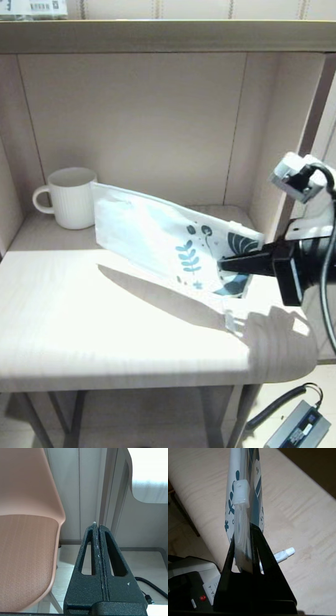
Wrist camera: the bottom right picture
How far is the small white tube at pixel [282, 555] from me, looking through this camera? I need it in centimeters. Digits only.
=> 21.4
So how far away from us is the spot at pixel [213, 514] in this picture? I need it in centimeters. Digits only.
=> 25.3
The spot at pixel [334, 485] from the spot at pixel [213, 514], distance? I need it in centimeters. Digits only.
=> 20.6
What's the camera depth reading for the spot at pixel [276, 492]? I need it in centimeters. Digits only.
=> 26.4
